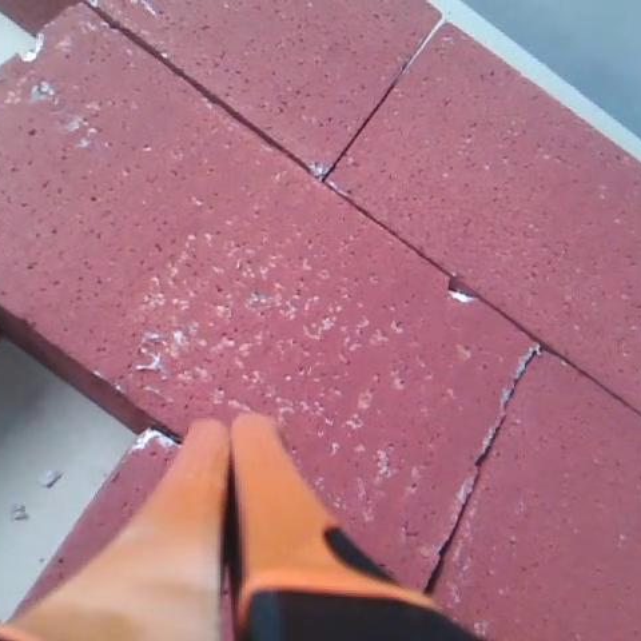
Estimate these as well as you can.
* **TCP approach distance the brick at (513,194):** 18.5 cm.
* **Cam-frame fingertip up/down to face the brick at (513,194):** Up.
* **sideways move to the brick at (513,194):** Right: 12.4 cm.
